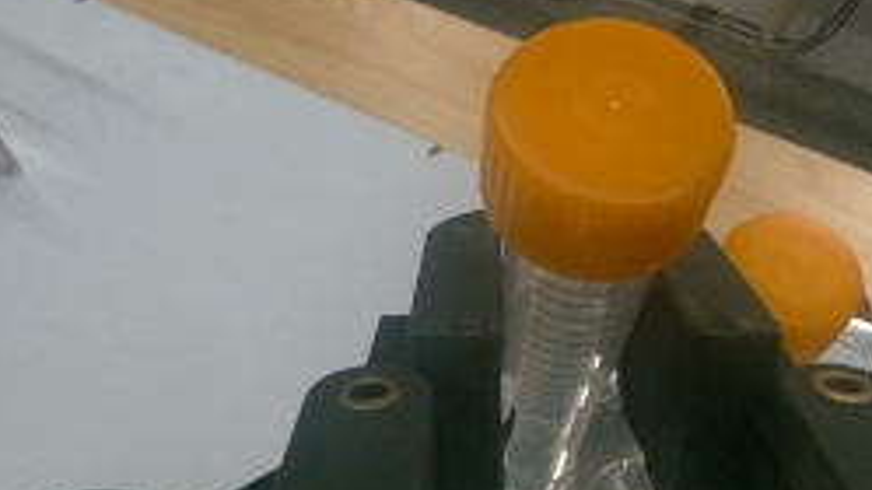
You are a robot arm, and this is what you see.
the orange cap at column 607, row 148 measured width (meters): 0.018
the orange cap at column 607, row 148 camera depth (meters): 0.056
